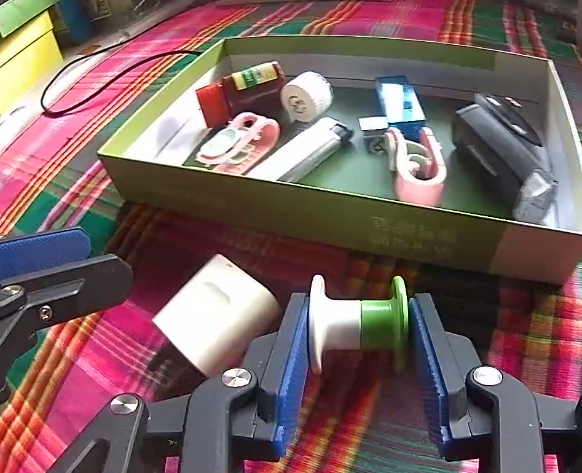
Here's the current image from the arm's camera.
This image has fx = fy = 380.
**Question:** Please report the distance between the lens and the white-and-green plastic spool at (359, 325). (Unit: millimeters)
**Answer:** 112 mm.

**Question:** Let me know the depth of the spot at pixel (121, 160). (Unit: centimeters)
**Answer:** 18.0 cm.

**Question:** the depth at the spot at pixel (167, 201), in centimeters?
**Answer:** 19.3 cm.

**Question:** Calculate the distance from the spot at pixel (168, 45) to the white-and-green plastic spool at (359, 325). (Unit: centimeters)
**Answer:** 40.1 cm.

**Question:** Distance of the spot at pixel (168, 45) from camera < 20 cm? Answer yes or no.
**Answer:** No.

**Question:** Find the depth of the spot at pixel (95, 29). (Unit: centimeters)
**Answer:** 52.0 cm.

